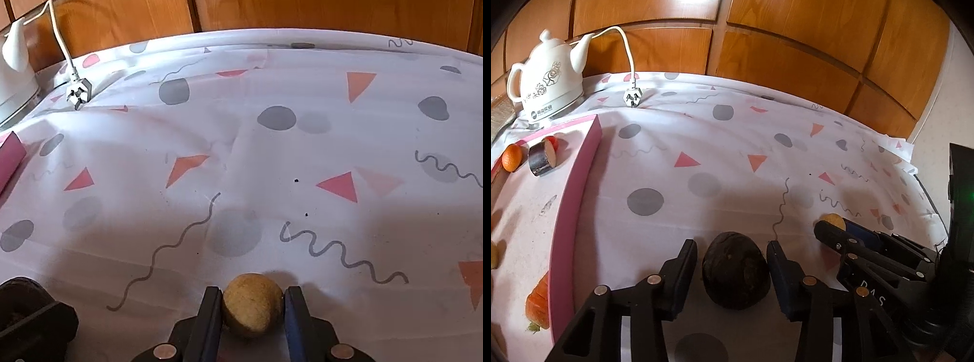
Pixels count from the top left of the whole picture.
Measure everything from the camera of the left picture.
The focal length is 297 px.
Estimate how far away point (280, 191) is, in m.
0.170
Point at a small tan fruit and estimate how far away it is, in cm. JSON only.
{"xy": [253, 304], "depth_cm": 10.7}
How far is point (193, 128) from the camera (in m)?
0.221
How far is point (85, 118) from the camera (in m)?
0.244
